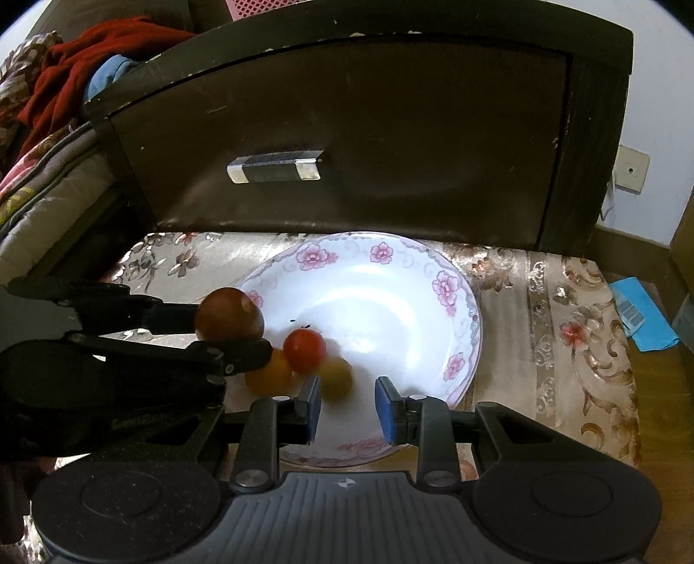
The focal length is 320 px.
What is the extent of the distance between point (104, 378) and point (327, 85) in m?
0.226

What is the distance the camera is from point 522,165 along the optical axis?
0.194 m

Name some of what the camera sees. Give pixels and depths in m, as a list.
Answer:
- small tan fruit (336, 377): 0.197 m
- red tomato (304, 351): 0.194 m
- patterned cloth (564, 321): 0.203 m
- orange (269, 375): 0.188 m
- plate (442, 282): 0.215 m

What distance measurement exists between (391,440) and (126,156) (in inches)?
16.45

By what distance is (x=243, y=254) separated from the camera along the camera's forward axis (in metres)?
0.312

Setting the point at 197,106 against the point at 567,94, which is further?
the point at 197,106

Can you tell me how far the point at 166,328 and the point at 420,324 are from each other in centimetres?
16.3

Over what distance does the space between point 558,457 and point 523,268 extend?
0.216 m

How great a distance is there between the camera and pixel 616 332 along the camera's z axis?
184mm

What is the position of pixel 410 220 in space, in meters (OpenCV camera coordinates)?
(0.052, -0.072, 0.264)

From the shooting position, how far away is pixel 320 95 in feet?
0.662

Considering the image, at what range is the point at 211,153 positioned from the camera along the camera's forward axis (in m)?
0.267

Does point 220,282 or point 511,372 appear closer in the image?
point 511,372

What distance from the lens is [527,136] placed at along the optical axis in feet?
0.577

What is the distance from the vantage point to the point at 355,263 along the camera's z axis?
0.258 meters

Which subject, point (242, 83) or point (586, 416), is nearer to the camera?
point (586, 416)

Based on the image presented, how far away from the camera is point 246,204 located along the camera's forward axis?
30.6cm

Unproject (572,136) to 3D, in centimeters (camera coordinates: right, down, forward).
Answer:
(15.5, -11.7, 16.0)
